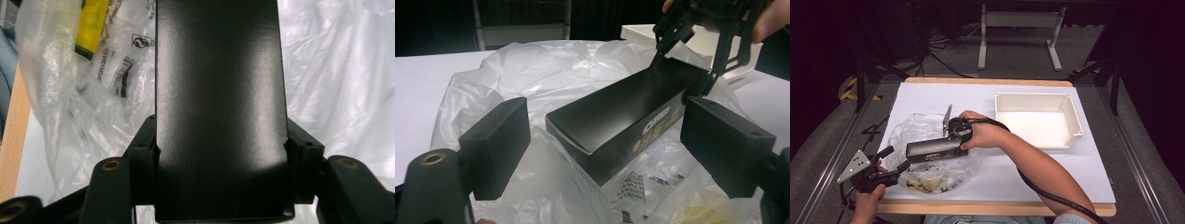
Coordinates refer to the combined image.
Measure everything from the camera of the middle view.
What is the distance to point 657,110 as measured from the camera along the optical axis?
166 mm

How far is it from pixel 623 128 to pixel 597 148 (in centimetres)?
2.6

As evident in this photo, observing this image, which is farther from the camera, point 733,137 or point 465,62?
point 465,62

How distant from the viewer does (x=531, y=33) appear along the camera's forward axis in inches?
77.61

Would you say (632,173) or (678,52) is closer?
(632,173)

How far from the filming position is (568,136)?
134mm

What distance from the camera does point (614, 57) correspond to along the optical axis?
31.3 cm

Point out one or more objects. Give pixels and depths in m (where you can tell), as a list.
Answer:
- white tray (637,32): 0.421 m
- crumpled clear plastic bag (549,65)
- white worktop (423,88): 0.285 m
- long black box (628,119): 0.150 m

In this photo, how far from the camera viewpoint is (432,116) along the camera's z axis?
243 millimetres

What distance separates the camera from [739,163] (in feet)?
0.24

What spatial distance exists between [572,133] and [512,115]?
0.175ft

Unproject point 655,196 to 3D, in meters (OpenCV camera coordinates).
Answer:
(0.058, 0.077, 0.185)

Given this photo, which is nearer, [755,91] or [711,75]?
[711,75]

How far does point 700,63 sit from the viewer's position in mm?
322

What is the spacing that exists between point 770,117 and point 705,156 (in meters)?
0.39

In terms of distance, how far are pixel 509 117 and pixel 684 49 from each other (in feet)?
0.94

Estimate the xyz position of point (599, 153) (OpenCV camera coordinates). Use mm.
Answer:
(4, 27, 131)

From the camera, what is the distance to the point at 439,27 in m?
1.54
